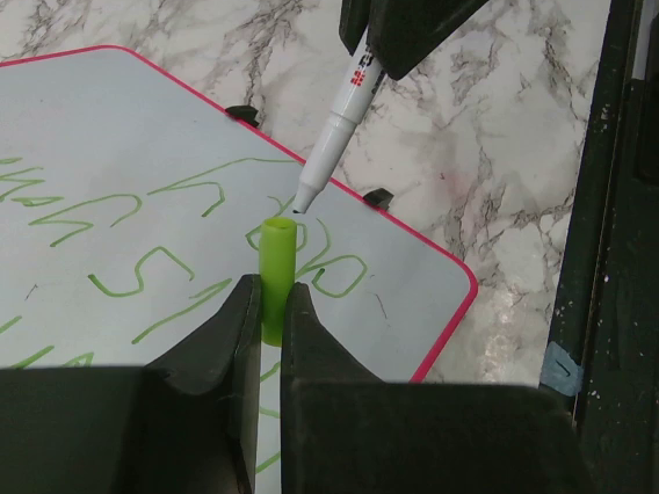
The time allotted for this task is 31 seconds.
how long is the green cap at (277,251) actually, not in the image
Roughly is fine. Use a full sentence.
The longest visible dimension of the green cap at (277,251) is 42 mm.
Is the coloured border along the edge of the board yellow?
No, the border is pinkish red.
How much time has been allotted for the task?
31 seconds.
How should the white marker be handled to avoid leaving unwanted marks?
It should be held by its barrel, with the exposed tip kept clear of other surfaces.
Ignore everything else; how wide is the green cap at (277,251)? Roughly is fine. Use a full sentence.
The width across the green cap at (277,251) works out to 10 mm.
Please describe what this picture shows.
Dark gripper jaws hold a bright green cylinder while another dark gripper holds a white marker, above a white board with green scribbles on a marble-patterned surface.
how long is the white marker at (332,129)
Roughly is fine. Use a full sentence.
At full length, the white marker at (332,129) measures close to 46 mm.
